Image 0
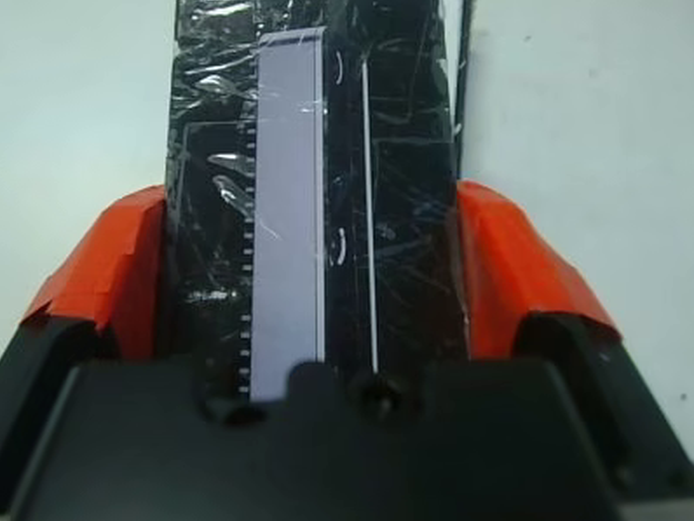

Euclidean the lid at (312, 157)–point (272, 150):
9 millimetres
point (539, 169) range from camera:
204 millimetres
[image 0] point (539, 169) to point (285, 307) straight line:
140 millimetres
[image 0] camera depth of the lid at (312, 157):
111 millimetres
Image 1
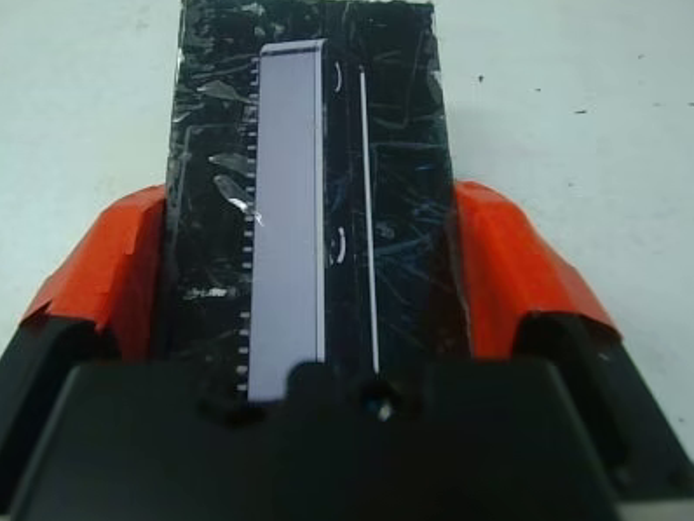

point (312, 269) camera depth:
103 millimetres
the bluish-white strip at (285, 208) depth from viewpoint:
107 millimetres
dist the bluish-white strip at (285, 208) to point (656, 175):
111 millimetres
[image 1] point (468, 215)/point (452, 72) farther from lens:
point (452, 72)
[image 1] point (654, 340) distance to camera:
128 millimetres
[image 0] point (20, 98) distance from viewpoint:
195 millimetres
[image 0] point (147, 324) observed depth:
98 millimetres
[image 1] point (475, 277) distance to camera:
103 millimetres
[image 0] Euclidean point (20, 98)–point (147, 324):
153 millimetres
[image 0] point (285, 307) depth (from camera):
102 millimetres
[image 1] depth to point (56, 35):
176 millimetres
